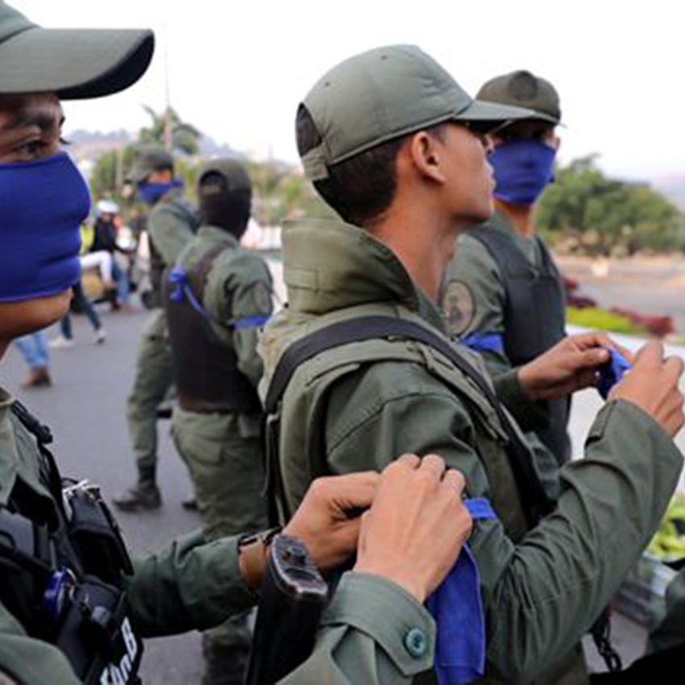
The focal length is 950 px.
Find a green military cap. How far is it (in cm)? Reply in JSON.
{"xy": [388, 104], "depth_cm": 108.3}
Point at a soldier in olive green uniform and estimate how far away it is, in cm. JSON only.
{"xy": [515, 260], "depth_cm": 167.6}
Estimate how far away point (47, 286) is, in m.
0.859
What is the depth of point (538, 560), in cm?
92.7
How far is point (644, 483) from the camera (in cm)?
95.2
